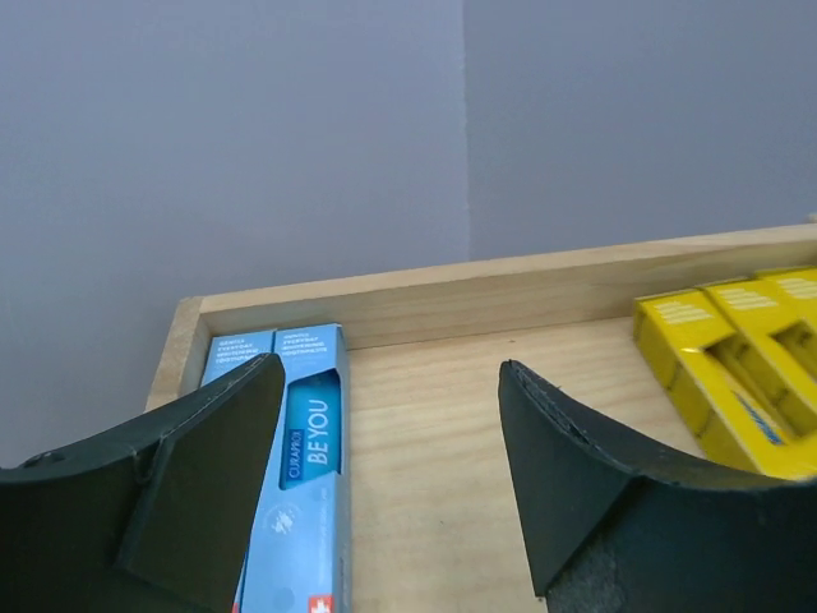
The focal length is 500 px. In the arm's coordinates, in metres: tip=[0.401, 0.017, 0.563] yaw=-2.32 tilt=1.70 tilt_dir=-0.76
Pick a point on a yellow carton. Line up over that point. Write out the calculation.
Yellow carton: pixel (682, 331)
Where the gripper would land: (412, 542)
Offset right in the picture ≈ 0.147 m
Offset up in the picture ≈ 0.092 m
Picture right, in the arm's axes = (cos(yaw), sin(yaw)) = (cos(-2.32), sin(-2.32)) = (-0.681, -0.732)
Picture up, in the arm's axes = (-sin(yaw), cos(yaw)) = (0.732, -0.681)
Move = offset right × picture right + offset up × picture up = 0.147 × (-0.681, -0.732) + 0.092 × (0.732, -0.681) = (-0.033, -0.170) m
New position = tip + move = (0.401, 0.017) + (-0.033, -0.170) = (0.368, -0.153) m
Distance to move = √((-0.033)² + (-0.170)²) = 0.173 m
Lined up to begin with (within 0.02 m)? 0.173 ≥ 0.02, so no
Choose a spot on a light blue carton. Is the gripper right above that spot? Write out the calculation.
Light blue carton: pixel (296, 568)
Where the gripper would land: (412, 542)
Offset right in the picture ≈ -0.044 m
Offset up in the picture ≈ -0.023 m
Picture right, in the arm's axes = (cos(yaw), sin(yaw)) = (cos(-2.32), sin(-2.32)) = (-0.681, -0.732)
Picture up, in the arm's axes = (-sin(yaw), cos(yaw)) = (0.732, -0.681)
Move = offset right × picture right + offset up × picture up = -0.044 × (-0.681, -0.732) + (-0.023) × (0.732, -0.681) = (0.013, 0.048) m
New position = tip + move = (0.401, 0.017) + (0.013, 0.048) = (0.414, 0.065) m
Distance to move = √(0.013² + 0.048²) = 0.050 m
Lined up (within 0.02 m)? 0.050 ≥ 0.02, so no
